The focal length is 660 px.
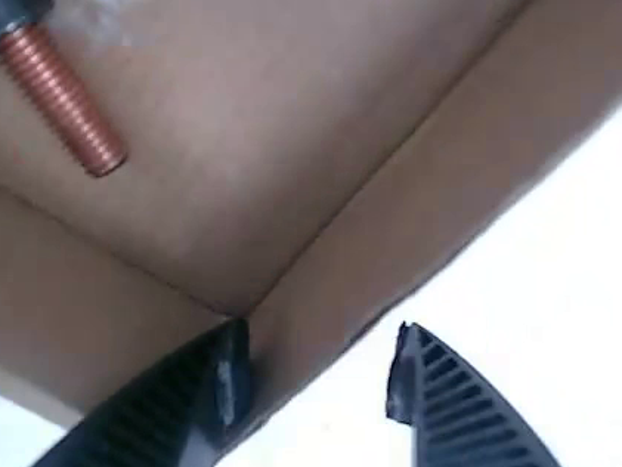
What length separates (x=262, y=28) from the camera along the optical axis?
123 mm

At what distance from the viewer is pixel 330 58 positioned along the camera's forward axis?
4.92 inches

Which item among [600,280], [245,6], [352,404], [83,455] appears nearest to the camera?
[83,455]

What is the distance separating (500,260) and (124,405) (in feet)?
0.27

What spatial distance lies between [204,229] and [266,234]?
0.045 feet

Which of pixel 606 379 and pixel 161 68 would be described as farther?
pixel 606 379

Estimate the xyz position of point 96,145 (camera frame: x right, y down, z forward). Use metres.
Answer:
(-0.042, -0.017, 0.130)

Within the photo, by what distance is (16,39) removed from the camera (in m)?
0.12

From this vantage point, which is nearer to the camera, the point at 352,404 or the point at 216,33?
the point at 216,33

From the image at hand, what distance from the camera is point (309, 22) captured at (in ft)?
0.40

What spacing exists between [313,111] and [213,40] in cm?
2.3

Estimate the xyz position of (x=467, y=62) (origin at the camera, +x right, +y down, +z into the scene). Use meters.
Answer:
(0.029, -0.031, 0.124)

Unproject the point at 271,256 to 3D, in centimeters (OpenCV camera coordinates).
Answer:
(-0.9, 0.5, 15.0)

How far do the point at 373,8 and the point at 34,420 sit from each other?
0.14 metres

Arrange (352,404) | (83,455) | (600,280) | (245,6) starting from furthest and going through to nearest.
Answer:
(352,404)
(600,280)
(245,6)
(83,455)

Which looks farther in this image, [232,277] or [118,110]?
[232,277]

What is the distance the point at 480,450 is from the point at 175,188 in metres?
0.08

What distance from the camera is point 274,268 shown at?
15.1 centimetres

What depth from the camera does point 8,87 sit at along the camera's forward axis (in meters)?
0.13

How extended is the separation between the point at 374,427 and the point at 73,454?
0.10 m

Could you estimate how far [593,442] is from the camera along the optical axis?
0.547 feet

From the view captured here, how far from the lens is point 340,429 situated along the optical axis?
0.17 metres

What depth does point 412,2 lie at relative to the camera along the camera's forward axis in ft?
0.39
